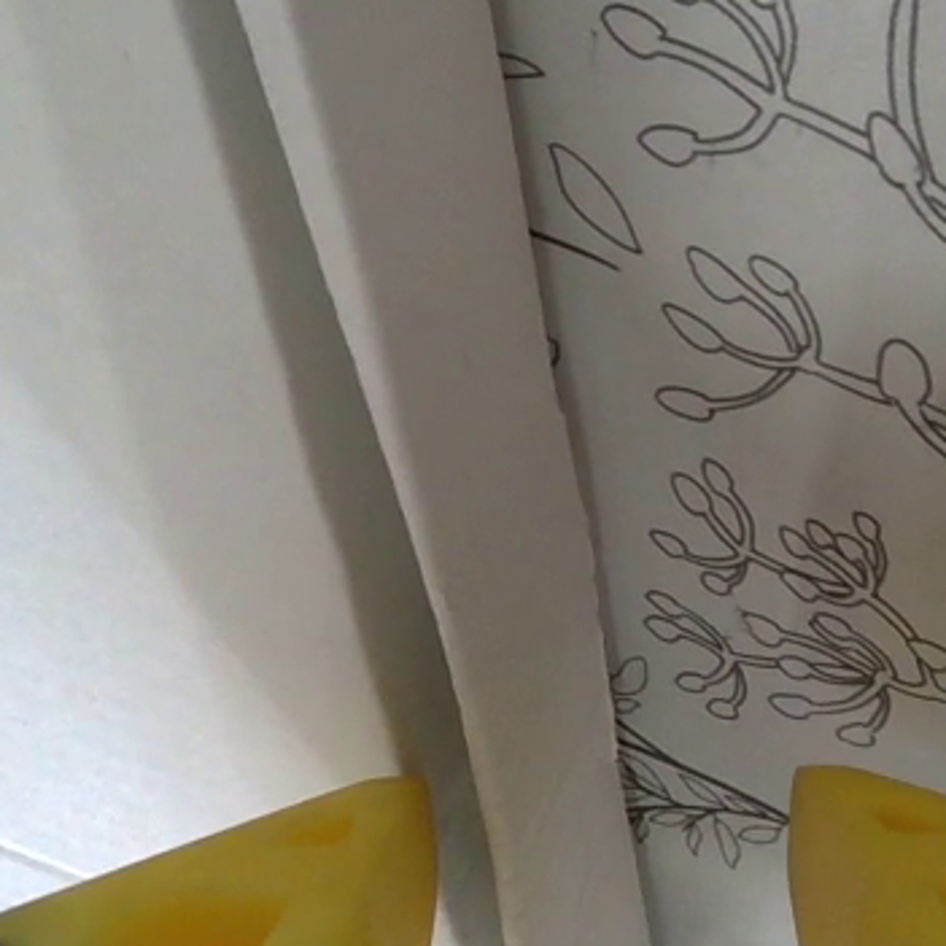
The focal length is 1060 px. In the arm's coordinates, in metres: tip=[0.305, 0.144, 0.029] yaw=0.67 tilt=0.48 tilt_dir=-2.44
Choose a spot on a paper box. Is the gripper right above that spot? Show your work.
Paper box: pixel (157, 521)
Going straight down, the gripper lands at: (701, 685)
Gap right in the picture ≈ -0.041 m
Gap up in the picture ≈ 0.024 m
Picture right, in the arm's axes = (cos(yaw), sin(yaw)) = (cos(0.67), sin(0.67)) = (0.784, 0.621)
Picture up, in the arm's axes = (-sin(yaw), cos(yaw)) = (-0.621, 0.784)
Move = gap right × picture right + gap up × picture up = -0.041 × (0.784, 0.621) + 0.024 × (-0.621, 0.784) = (-0.047, -0.007) m
Target = tip + move = (0.305, 0.144) + (-0.047, -0.007) = (0.258, 0.137) m
Distance to move = √((-0.047)² + (-0.007)²) = 0.048 m
Lined up (within 0.02 m)? 0.048 ≥ 0.02, so no
